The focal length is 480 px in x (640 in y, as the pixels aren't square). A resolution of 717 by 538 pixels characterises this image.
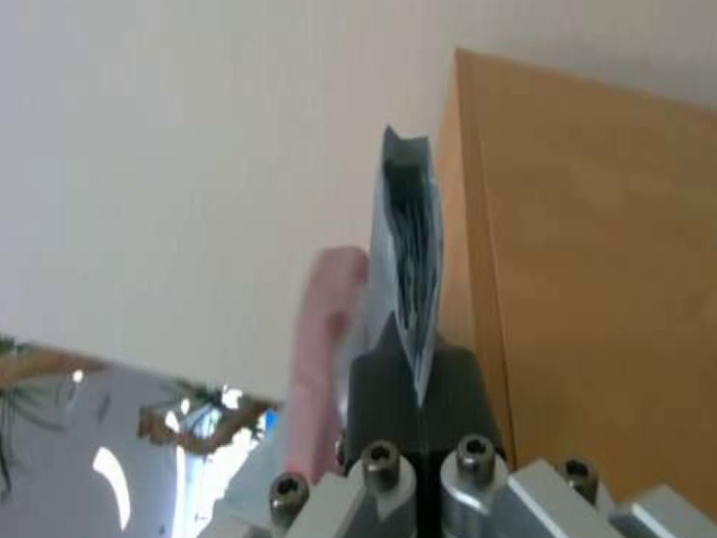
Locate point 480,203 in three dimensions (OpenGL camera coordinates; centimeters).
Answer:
(6.8, 2.7, -26.4)

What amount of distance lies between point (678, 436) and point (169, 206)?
518 millimetres

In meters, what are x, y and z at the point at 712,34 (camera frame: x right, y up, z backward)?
(0.320, 0.159, -0.422)

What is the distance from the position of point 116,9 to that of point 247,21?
126 millimetres

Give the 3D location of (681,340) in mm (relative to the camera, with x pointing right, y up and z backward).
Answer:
(148, -25, -212)

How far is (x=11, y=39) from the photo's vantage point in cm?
48.4

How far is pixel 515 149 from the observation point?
0.313 metres

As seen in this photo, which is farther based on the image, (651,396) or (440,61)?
(440,61)

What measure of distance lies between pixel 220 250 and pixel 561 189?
40.8cm

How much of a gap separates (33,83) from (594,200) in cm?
53.8

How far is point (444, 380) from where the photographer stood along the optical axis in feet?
0.403

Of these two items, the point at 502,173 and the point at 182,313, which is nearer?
the point at 502,173

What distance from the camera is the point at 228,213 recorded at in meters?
0.551

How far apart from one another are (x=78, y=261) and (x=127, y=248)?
0.239ft

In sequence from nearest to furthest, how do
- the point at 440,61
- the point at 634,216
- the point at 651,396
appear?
the point at 651,396
the point at 634,216
the point at 440,61

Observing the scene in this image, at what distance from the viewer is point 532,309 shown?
21.3cm

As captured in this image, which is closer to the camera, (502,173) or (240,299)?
(502,173)

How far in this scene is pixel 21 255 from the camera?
612 mm

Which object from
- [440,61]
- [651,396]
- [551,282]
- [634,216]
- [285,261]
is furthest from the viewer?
[285,261]

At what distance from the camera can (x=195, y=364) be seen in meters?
0.674

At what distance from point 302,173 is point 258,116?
0.062 meters

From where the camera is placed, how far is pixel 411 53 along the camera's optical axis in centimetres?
45.1

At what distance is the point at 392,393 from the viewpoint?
11.8cm
